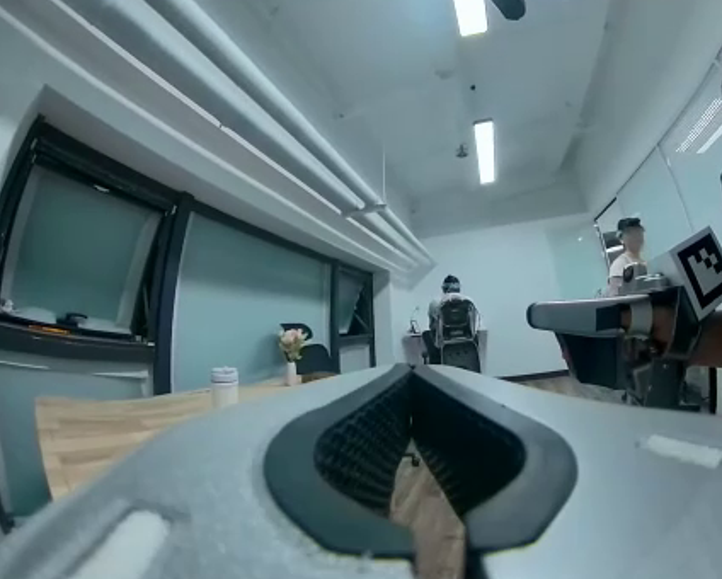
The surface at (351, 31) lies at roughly 1.5 metres from the camera.
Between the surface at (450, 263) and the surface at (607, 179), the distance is 2.7 metres.
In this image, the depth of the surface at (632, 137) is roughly 1.5 metres.
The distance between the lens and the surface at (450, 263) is 4.0 metres.
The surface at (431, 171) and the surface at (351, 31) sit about 2.3 metres from each other.
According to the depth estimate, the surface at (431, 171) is 3.4 metres from the camera.
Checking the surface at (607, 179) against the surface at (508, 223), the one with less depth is the surface at (607, 179).
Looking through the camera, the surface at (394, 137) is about 2.8 metres away.
